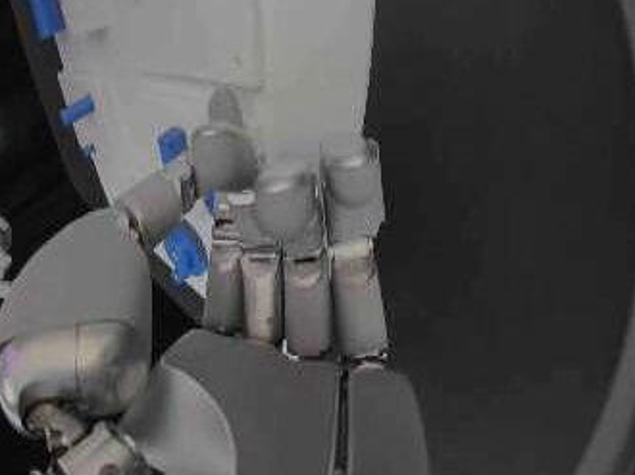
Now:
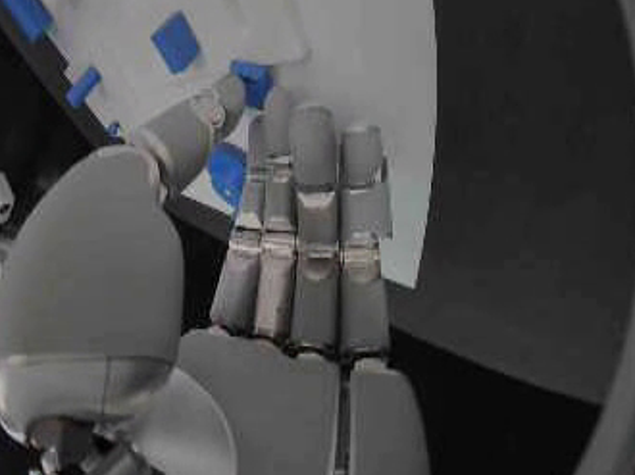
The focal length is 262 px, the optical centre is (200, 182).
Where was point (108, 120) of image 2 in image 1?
[86, 141]
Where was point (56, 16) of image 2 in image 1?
[70, 32]
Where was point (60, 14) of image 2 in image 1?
[75, 34]
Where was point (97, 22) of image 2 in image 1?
[109, 72]
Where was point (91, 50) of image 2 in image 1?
[93, 85]
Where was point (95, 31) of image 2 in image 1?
[104, 76]
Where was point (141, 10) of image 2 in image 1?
[154, 102]
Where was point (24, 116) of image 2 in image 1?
out of view
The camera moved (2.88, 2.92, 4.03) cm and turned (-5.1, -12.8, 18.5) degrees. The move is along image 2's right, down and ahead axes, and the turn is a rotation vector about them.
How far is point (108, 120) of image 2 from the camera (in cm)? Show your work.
Same point in image 1: (86, 141)
Lens distortion: too large to triangulate
Estimated depth ≈ 33.8 cm
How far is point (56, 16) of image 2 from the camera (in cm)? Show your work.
Same point in image 1: (70, 32)
Lens distortion: too large to triangulate
Estimated depth ≈ 24.0 cm
